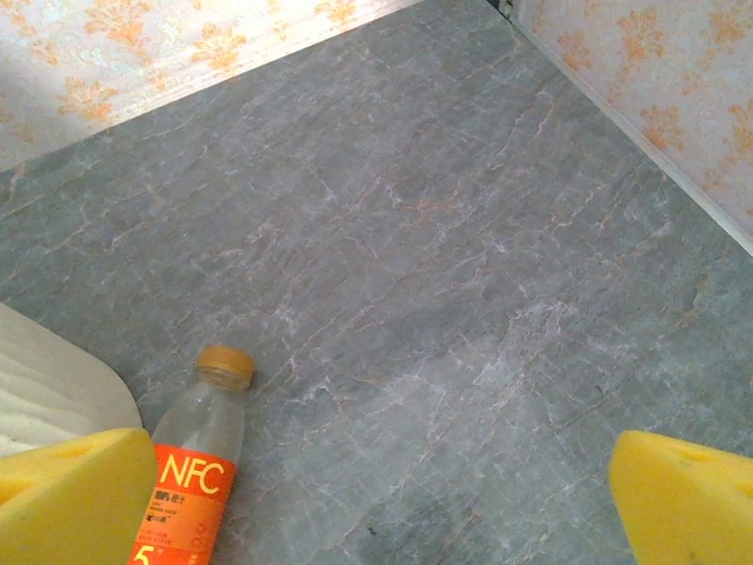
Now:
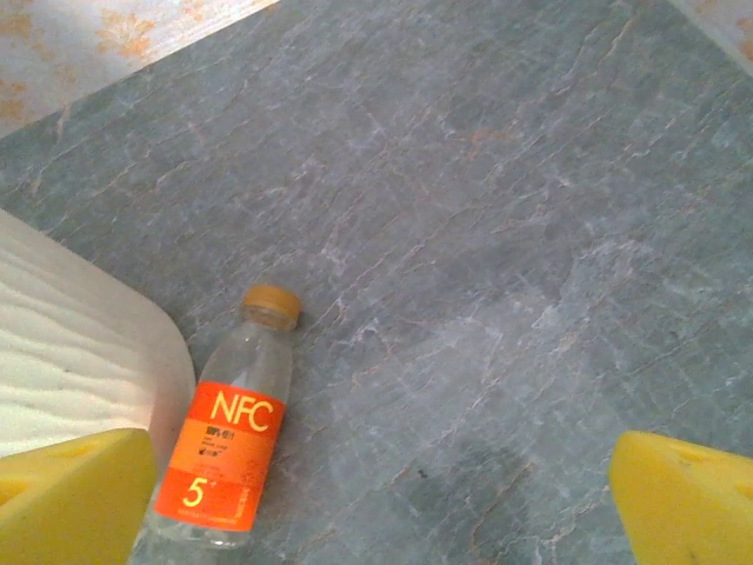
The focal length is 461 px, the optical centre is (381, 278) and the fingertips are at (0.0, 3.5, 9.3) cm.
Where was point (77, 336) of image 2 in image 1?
[25, 403]
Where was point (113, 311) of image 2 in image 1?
[63, 374]
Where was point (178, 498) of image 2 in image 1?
out of view
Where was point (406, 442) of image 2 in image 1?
[355, 500]
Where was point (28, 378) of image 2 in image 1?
out of view
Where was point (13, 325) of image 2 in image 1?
out of view
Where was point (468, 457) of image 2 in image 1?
[415, 512]
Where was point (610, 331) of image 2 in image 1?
[543, 386]
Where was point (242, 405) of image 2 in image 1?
[193, 467]
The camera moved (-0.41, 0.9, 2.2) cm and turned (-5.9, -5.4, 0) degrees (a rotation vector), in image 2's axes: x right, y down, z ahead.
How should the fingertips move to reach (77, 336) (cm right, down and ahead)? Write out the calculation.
In image 1: (25, 403)
Lens distortion: small
With the camera's turn undone = (25, 403) rotated by (5.9, 5.4, 0) degrees = (96, 347)
Parallax in x = 96 - 77 = 19 px
Pixels from centre = 96 - 381 = -285 px
Depth = (focal length · move right - pixels from centre · move ahead) / parallax = (461 · (-0.41) - (-285) · 2.2) / 19 = (-189.01 - (-627)) / 19 = 437.99 / 19 = 23.1 cm
Right of the camera ≈ -15.4 cm
Down from the camera ≈ 2.9 cm
From the fingertips = (right, down, depth) - fingertips = (-15.4, 2.9, 23.1) - (0.0, 3.5, 9.3) = (-15.4, -0.6, 13.8) cm
Is that point where the fingertips would close? no
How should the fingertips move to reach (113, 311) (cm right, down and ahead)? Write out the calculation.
In image 1: (63, 374)
Lens distortion: small, but there's too little parallax to triangulate reliably
Depth ≈ 27.6 cm
Right of the camera ≈ -16.2 cm
Down from the camera ≈ 2.0 cm
From the fingertips = (right, down, depth) - fingertips = (-16.2, 2.0, 27.6) - (0.0, 3.5, 9.3) = (-16.2, -1.5, 18.3) cm
Is that point where the fingertips would close? no
